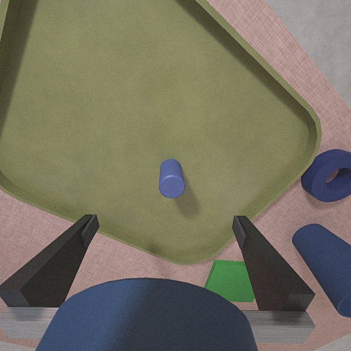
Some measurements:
| camera depth of the cylinder at 171,178 | 6.4 inches |
| the cup at 327,263 or the tile at 230,280 in front | the cup |
| the cup at 327,263 / the tray at 142,112 distance | 11.2 inches |
| depth order the point at 206,221 vs the tray at 142,112 - farther | the point at 206,221 |
